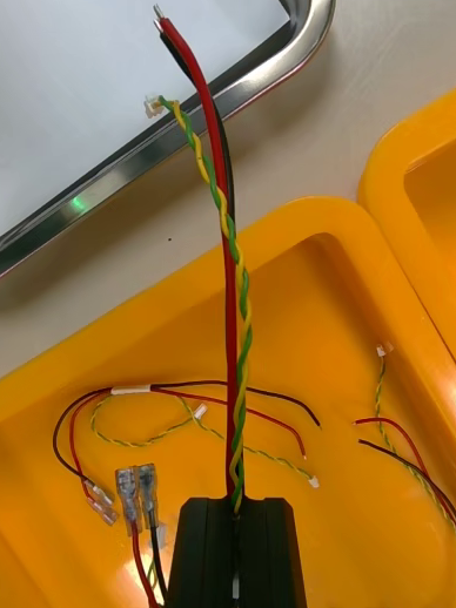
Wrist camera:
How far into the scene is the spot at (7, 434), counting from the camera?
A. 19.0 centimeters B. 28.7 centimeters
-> B. 28.7 centimeters
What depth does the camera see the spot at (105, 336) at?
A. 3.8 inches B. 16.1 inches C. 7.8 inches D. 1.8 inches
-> C. 7.8 inches
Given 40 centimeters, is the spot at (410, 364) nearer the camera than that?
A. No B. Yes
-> B. Yes
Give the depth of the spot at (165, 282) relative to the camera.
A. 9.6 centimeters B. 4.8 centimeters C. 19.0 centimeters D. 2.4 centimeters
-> C. 19.0 centimeters
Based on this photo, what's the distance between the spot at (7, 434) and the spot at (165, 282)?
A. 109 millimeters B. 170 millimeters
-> B. 170 millimeters
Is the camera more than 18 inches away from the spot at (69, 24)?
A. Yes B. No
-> B. No
